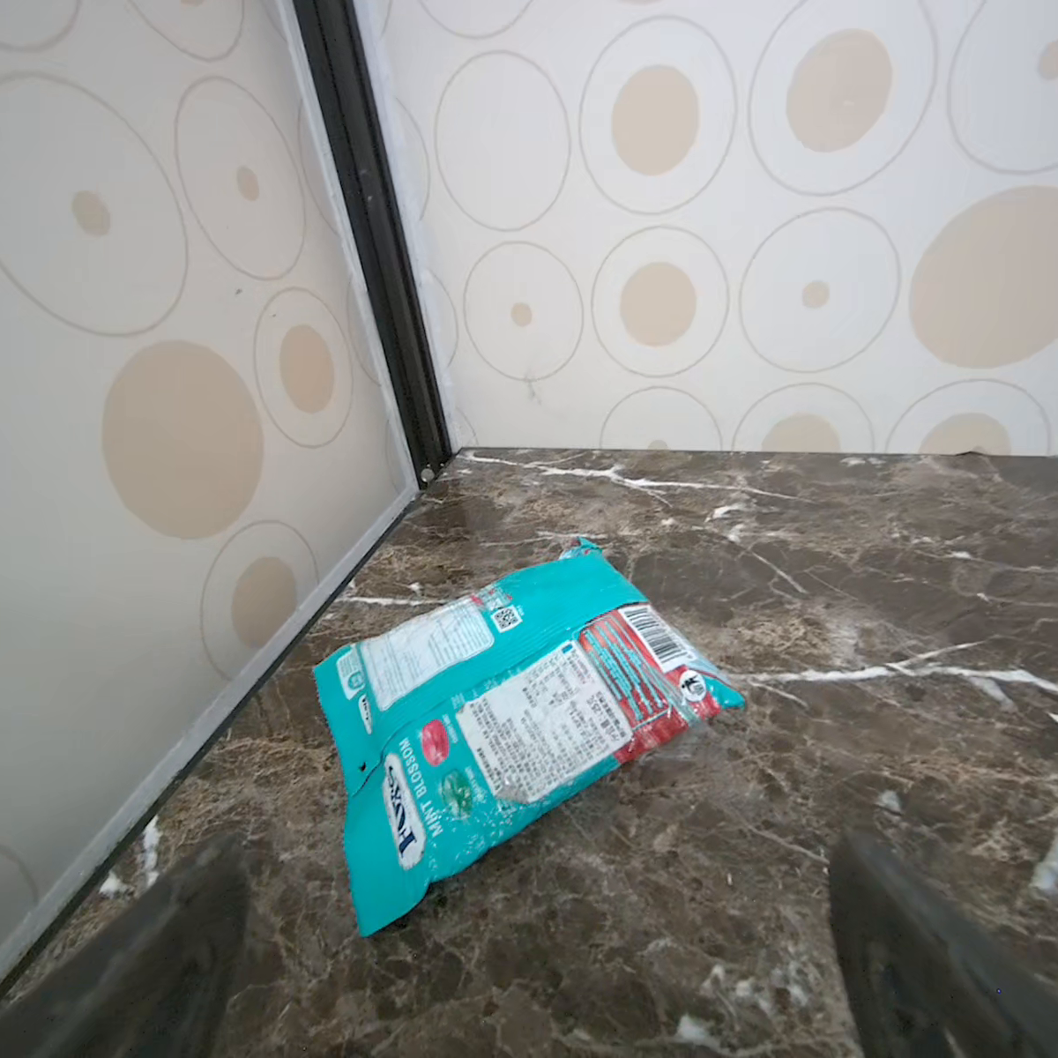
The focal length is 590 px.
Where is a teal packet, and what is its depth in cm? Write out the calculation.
Position in the image: (503, 699)
Edges: (348, 796), (653, 608)
Size in pixels = √((653 - 348)² + (796 - 608)²) = 358 px
Actual size ≈ 15.1 cm
Distance from the camera = focal length · actual size / size in pixels = 590 · 15.1 / 358 = 24.9 cm
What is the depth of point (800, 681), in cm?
26.8
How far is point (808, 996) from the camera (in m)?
0.175
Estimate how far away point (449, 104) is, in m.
0.439
